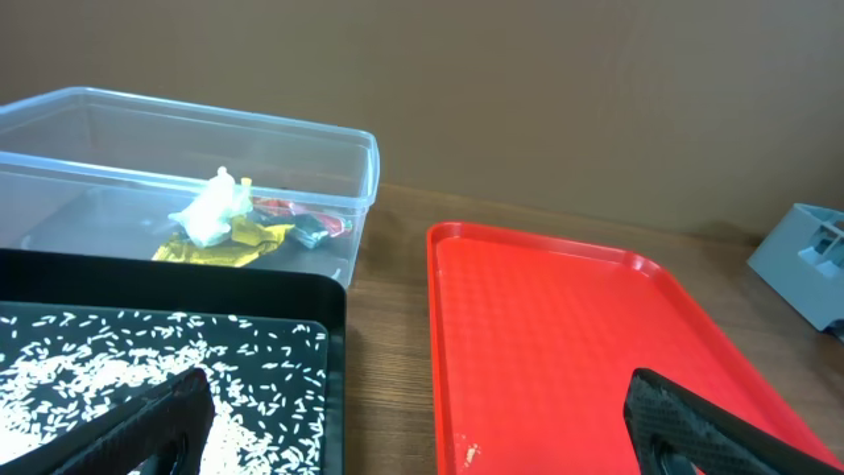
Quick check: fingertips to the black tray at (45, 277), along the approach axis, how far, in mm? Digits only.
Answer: 184
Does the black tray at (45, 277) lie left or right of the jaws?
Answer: left
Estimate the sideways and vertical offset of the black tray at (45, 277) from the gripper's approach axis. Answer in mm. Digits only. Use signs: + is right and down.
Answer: -265, 84
